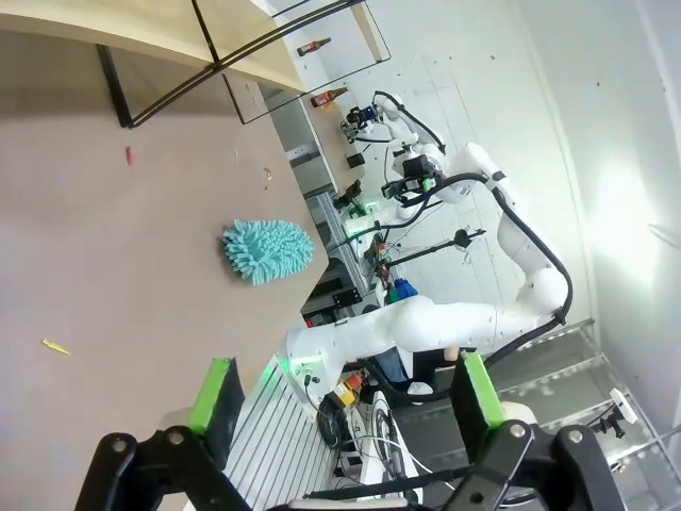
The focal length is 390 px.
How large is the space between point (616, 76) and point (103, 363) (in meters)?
2.57

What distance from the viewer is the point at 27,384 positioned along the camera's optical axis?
23.2 centimetres

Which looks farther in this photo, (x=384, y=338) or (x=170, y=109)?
(x=384, y=338)

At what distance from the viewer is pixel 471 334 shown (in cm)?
88.0

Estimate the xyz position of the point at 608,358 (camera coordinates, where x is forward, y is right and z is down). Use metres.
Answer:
(2.728, 2.332, 0.845)

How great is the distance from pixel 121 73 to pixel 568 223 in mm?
3214

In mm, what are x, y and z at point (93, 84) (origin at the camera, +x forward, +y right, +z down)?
(395, -323, -231)

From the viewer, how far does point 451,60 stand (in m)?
2.55

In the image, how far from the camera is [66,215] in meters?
0.33

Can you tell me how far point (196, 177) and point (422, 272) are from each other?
9.089 ft

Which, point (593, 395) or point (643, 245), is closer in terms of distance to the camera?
point (643, 245)

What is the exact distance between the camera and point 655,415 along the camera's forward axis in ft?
6.67

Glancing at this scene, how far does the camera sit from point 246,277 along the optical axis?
62.9 cm

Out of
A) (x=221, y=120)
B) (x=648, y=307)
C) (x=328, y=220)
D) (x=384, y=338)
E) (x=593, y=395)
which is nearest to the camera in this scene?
(x=221, y=120)

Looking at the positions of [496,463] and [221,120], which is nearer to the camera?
[496,463]

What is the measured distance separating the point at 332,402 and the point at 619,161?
2.28 meters

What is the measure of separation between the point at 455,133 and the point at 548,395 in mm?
2189

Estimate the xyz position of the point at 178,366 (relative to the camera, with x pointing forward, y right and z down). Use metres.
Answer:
(0.422, -0.193, 0.126)

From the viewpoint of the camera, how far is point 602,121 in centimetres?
198.8

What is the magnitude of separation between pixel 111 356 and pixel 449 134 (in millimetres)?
2854

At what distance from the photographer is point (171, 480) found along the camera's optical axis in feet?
0.28

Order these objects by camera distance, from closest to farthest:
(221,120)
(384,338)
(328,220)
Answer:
(221,120)
(384,338)
(328,220)

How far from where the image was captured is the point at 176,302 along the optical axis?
0.46m
